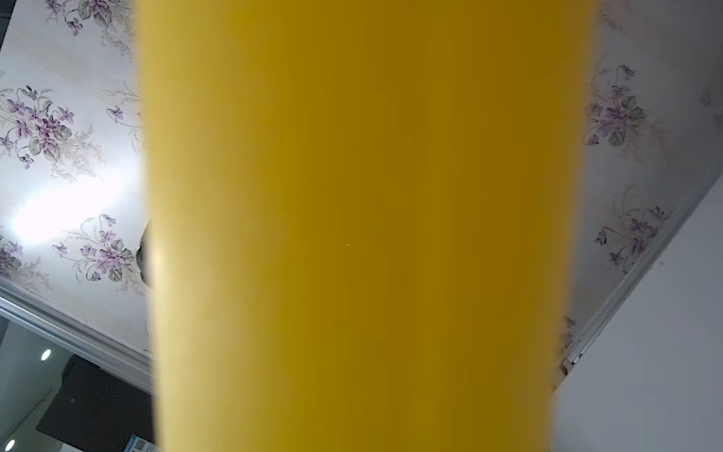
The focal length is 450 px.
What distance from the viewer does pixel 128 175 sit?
0.675 metres

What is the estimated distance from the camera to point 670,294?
1.994 ft

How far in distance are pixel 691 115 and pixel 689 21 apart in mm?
122

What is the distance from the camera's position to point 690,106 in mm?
682

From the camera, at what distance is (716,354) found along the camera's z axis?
0.521 meters

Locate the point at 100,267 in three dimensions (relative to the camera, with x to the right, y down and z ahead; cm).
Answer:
(-43.1, 6.3, 71.7)

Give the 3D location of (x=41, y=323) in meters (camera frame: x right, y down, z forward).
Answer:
(-0.524, 0.146, 0.706)

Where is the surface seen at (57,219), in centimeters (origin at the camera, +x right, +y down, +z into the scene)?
(-49.0, -1.0, 69.0)

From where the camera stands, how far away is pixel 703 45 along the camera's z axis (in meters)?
0.659

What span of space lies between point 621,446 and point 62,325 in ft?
2.688

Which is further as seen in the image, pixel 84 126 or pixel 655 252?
pixel 655 252

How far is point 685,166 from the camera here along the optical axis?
70.6cm

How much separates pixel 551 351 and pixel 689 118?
76.6 cm

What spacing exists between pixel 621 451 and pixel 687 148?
1.353 feet

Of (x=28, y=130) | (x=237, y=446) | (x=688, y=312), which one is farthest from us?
(x=28, y=130)

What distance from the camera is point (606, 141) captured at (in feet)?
2.277

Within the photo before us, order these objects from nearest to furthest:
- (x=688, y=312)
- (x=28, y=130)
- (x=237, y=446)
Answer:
(x=237, y=446)
(x=688, y=312)
(x=28, y=130)

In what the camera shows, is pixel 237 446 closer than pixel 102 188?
Yes

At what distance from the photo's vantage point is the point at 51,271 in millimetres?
714

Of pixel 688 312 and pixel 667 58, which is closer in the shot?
pixel 688 312

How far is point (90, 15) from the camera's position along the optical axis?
0.603 metres

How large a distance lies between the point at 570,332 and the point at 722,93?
39.0 cm

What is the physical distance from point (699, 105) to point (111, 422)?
1.095 meters
